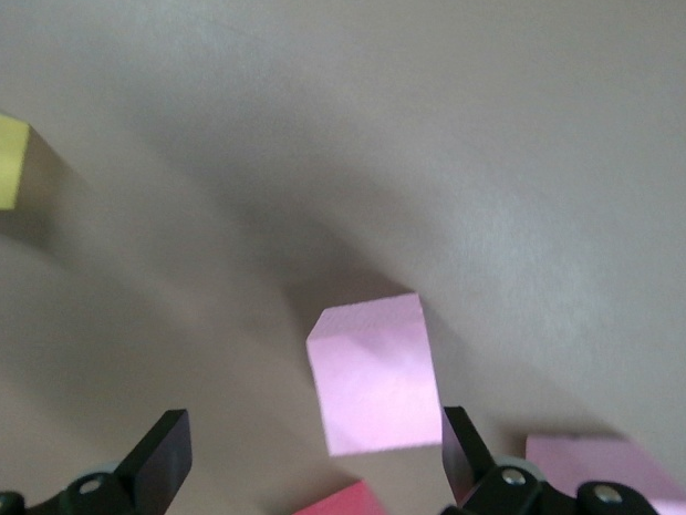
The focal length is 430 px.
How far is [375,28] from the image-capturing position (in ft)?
0.809

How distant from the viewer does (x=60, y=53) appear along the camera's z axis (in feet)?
0.896

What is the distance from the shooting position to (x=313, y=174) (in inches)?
10.28

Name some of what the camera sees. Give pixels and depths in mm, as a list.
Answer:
- pink block (371, 372): 211 mm

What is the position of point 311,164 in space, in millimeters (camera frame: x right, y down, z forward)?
(-19, -56, 261)

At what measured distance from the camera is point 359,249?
0.862 ft

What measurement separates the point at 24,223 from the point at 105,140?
8.4cm

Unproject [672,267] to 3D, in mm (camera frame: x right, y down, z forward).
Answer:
(187, 6, 240)

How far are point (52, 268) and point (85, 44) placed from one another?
148mm

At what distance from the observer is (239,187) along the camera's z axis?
0.879 ft

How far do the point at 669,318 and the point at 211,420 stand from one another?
0.291m

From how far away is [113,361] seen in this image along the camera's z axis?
29.4 centimetres

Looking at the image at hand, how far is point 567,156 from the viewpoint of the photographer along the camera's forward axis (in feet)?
0.791

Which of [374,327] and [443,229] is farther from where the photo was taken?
[443,229]

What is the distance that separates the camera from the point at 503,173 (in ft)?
0.810

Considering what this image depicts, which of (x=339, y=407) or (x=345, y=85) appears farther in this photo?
(x=345, y=85)

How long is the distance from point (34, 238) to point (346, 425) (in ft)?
0.805

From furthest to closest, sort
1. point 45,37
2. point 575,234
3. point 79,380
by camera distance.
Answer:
point 79,380
point 45,37
point 575,234
